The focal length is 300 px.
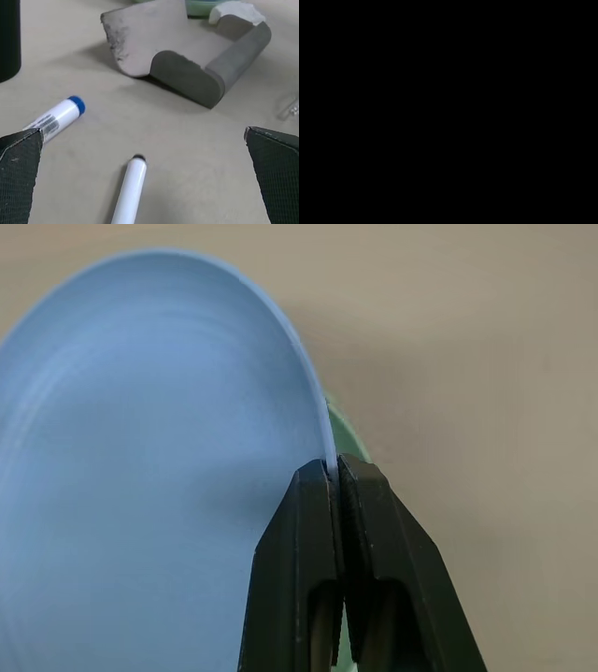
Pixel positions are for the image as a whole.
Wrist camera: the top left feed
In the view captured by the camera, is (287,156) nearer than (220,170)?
Yes

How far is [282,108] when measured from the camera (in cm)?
23.3

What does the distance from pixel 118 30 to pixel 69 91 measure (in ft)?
0.23

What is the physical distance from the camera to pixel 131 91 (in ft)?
0.72

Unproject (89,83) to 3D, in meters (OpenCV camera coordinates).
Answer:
(-0.045, -0.022, 0.220)

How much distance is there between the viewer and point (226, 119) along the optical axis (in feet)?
0.68

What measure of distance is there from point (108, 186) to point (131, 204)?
19 mm

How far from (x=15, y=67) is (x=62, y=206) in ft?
0.41

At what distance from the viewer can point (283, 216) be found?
80 mm

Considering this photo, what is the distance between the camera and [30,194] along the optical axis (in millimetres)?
88

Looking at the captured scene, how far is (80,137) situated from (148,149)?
4.0 cm

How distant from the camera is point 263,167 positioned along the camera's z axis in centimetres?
9.1

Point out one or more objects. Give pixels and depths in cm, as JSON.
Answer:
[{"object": "black-cap marker", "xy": [121, 220], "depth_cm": 11.9}]

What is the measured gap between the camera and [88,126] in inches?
7.02

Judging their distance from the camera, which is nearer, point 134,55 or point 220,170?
point 220,170

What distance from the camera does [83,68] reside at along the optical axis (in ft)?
0.78

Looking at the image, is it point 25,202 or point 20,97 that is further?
point 20,97

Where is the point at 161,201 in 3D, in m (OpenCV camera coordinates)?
(0.005, 0.042, 0.140)
